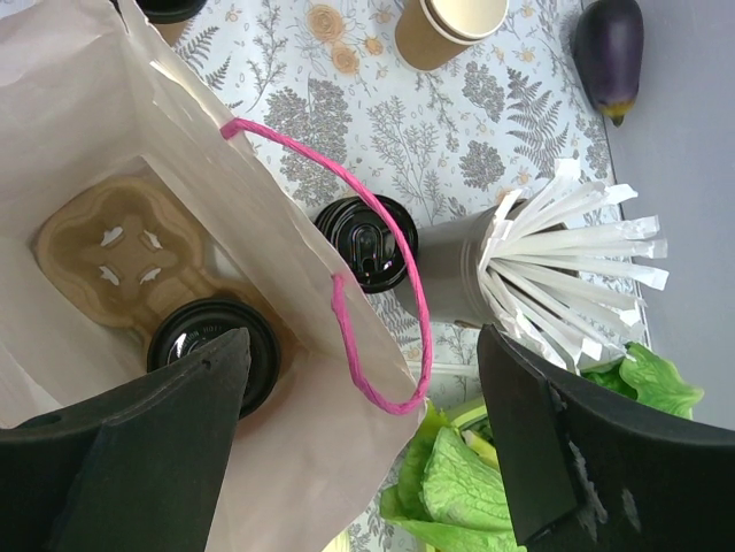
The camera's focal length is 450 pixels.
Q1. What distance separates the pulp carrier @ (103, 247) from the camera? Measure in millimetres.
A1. 369 millimetres.

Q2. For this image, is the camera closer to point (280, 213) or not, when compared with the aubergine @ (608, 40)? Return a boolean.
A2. True

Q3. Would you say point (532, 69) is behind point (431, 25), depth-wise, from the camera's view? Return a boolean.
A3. True

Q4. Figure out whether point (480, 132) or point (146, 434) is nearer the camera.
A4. Point (146, 434).

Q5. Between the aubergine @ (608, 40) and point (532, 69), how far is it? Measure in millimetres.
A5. 89 millimetres.

